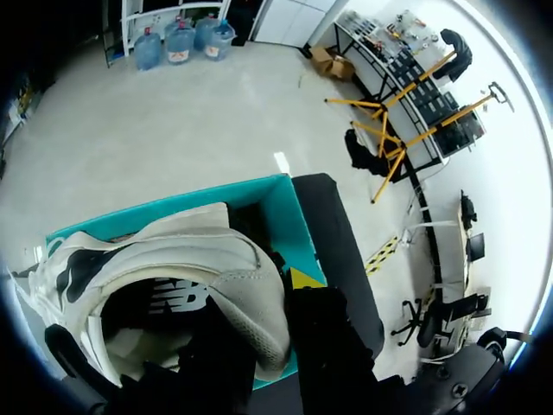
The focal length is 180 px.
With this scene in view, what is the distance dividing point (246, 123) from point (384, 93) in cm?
205.9

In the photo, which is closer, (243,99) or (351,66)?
(243,99)

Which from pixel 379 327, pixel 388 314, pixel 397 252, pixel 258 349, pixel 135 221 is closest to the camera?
pixel 258 349

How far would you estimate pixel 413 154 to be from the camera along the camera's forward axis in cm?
195.6

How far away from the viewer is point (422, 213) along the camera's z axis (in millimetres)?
2130

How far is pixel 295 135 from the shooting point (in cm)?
150.4

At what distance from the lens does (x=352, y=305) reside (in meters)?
0.418

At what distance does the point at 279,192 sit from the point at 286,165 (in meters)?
1.142

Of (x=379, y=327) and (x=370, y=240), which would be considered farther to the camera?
(x=370, y=240)

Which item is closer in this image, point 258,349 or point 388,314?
point 258,349

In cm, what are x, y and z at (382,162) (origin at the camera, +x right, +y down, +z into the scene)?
(114.5, -45.3, 175.5)

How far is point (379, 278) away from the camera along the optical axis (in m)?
1.491

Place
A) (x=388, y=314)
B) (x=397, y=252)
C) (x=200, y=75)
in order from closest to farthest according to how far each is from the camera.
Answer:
(x=200, y=75) → (x=388, y=314) → (x=397, y=252)

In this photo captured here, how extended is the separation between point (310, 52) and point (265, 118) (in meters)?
1.519

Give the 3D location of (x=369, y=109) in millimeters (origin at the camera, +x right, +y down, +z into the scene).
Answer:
(1245, -1296, 2045)

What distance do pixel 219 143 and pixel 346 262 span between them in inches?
45.27

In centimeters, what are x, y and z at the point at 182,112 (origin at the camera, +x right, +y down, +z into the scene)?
(-74.9, -71.4, 116.5)

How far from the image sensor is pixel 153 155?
101.4 centimetres

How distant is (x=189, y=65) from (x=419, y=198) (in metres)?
3.358

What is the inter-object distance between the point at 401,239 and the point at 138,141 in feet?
8.895

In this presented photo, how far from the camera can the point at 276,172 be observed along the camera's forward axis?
1338mm

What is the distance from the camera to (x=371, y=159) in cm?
175.6

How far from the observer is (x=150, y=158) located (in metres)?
1.003
